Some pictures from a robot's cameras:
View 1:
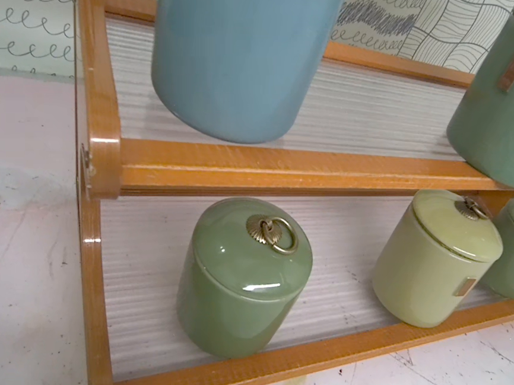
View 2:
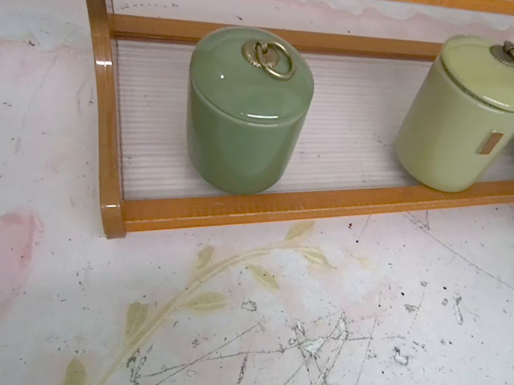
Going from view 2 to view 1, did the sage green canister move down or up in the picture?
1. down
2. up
1.
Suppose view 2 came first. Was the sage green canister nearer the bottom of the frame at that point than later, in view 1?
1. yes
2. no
2.
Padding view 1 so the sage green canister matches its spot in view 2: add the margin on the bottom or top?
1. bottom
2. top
1.
